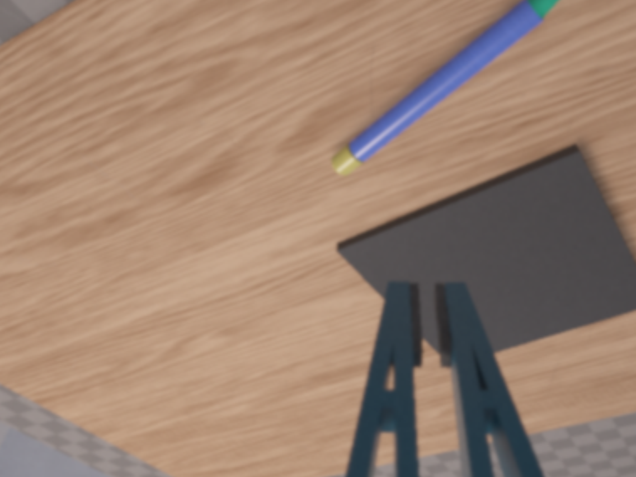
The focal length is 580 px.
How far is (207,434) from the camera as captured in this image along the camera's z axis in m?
0.368

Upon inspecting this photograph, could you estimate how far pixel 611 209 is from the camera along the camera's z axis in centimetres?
20.6

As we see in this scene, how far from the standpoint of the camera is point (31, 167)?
219 mm

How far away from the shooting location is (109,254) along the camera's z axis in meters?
0.251

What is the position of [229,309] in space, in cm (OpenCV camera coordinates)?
(-3.9, 3.1, 27.3)

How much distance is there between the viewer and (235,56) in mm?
176

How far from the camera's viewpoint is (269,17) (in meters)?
0.165

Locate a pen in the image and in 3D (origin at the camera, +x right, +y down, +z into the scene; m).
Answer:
[455, 73], at (0.040, -0.048, 0.163)

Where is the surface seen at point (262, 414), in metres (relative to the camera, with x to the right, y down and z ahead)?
(-0.029, 0.097, 0.345)

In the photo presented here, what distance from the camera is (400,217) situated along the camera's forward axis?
0.219 m

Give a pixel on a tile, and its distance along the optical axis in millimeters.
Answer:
[512,252], 222 millimeters

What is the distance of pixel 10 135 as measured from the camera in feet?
0.684
